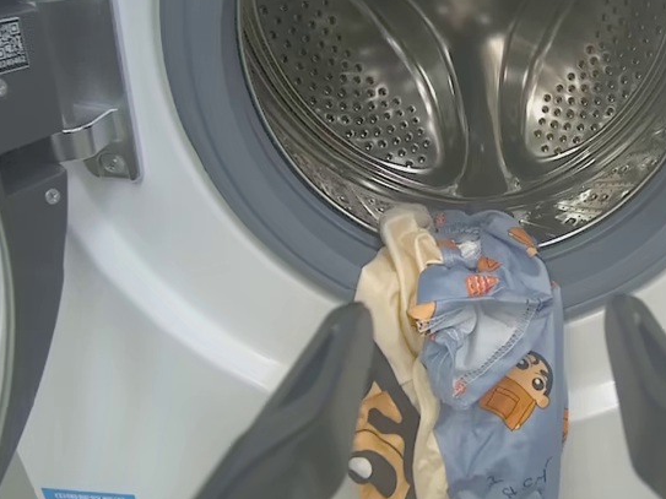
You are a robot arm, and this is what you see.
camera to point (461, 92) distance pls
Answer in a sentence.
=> In camera coordinates, point (461, 92) has a depth of 66.9 cm.
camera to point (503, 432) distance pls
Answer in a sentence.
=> In camera coordinates, point (503, 432) has a depth of 36.1 cm.
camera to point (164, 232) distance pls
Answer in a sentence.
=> In camera coordinates, point (164, 232) has a depth of 38.7 cm.
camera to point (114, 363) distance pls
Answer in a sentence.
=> In camera coordinates, point (114, 363) has a depth of 42.0 cm.
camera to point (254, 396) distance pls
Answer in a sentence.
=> In camera coordinates, point (254, 396) has a depth of 42.1 cm.
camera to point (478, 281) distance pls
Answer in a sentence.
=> In camera coordinates, point (478, 281) has a depth of 33.7 cm.
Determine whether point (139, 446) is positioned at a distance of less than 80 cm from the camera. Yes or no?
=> yes
